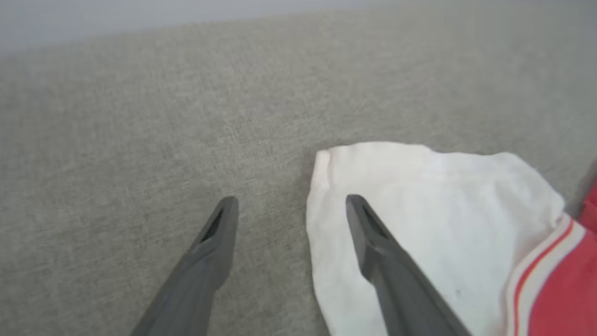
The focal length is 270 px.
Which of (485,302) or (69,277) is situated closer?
(69,277)

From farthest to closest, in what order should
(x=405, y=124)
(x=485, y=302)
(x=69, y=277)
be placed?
(x=405, y=124)
(x=485, y=302)
(x=69, y=277)

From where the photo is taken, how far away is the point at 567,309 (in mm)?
179

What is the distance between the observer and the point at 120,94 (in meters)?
0.168

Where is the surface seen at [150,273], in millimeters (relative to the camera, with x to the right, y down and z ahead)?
(-76, 54, 138)

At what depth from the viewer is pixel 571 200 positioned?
22.7 cm

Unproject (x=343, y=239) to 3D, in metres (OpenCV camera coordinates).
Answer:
(0.027, 0.043, 0.166)

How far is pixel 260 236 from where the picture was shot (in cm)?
15.7

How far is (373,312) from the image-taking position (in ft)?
0.498

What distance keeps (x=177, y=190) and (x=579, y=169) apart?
0.348m

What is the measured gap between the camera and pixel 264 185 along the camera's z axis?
0.172 m

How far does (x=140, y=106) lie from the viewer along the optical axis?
17.5cm

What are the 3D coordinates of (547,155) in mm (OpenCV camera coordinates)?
(228, -11, 244)

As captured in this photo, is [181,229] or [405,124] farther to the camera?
[405,124]

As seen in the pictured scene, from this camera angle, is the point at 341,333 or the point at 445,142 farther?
the point at 445,142

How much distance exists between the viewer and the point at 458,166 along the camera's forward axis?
0.210m

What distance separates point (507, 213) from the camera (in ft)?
0.664

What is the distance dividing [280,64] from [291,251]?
12.7 centimetres

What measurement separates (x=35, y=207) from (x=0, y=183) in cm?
2.7

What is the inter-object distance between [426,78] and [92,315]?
11.64 inches

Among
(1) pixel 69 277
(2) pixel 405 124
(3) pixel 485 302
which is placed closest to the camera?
(1) pixel 69 277

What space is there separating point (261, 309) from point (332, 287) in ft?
0.133

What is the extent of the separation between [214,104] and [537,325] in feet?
0.851
